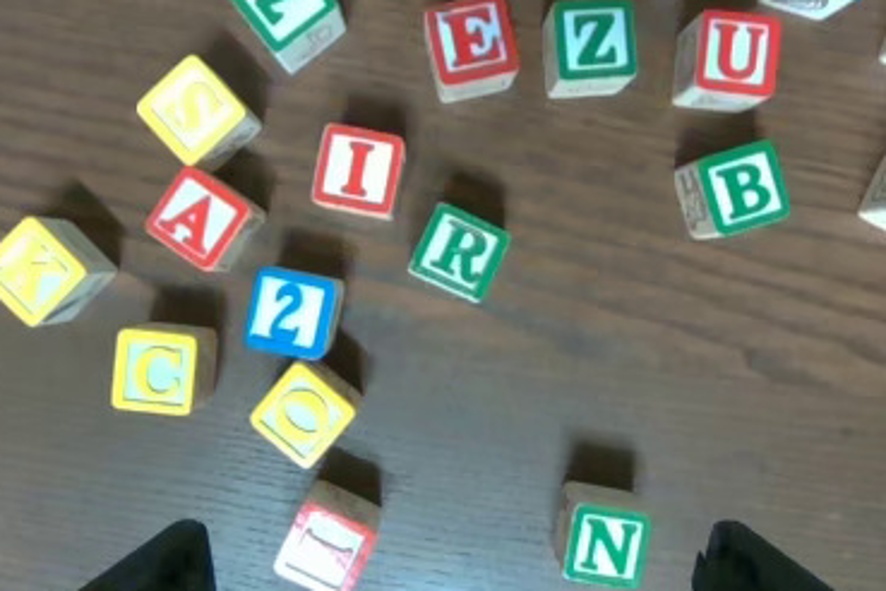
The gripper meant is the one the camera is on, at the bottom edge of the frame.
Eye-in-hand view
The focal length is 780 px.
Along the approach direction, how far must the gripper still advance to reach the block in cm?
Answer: 19.8 centimeters.
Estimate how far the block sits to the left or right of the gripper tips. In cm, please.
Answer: Left by 9.1 centimeters.
